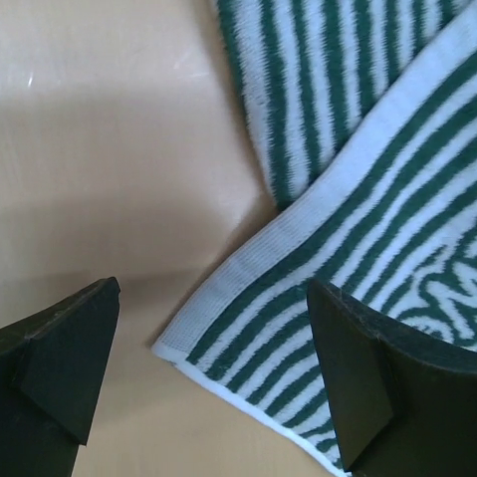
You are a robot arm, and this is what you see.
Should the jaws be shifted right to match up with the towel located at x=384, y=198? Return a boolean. true
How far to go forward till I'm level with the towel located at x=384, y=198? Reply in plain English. Projected onto the approach axis, the distance from the fingertips to the towel located at x=384, y=198 comes to 2.1 inches.
